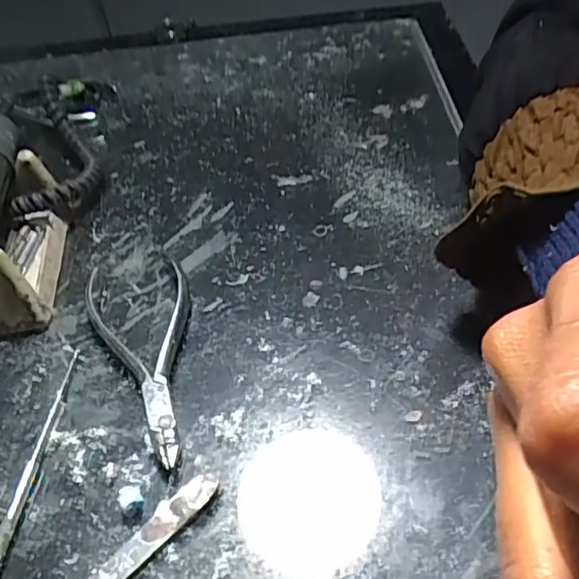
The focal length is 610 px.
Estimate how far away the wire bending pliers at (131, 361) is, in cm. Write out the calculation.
Edge pixels: (96, 268), (172, 470)
Physical size across the line of sight ≈ 10.1 cm
Size in the image = √((172 - 96)² + (470 - 268)²) = 216 px
Depth = focal length · physical size / size in the image = 610 · 10.1 / 216 = 28.5 cm
